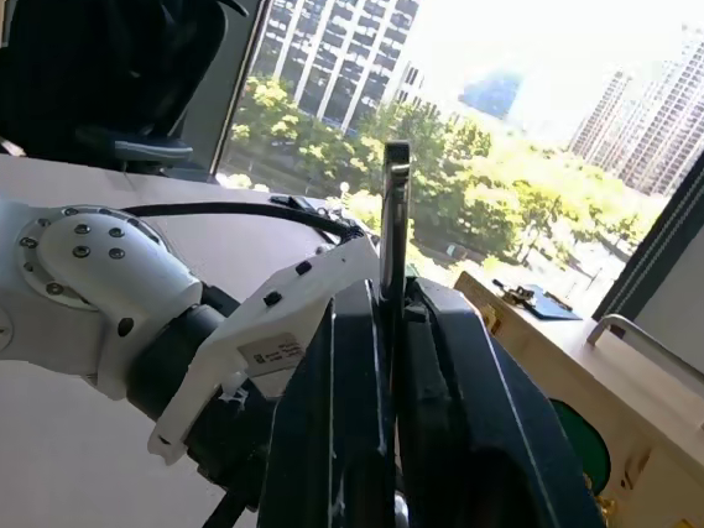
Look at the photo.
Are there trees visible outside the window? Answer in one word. Yes
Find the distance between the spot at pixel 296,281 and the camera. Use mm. Looks like 172 millimeters.
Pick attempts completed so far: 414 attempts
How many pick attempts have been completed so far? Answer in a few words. 414 attempts
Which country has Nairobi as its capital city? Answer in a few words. Kenya
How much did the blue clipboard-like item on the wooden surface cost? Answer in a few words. Can't tell from the photo
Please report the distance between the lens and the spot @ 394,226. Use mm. It's about 76 millimeters away.
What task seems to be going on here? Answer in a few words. Gripping a shiny metal object
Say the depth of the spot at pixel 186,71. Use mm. That's 869 millimeters.
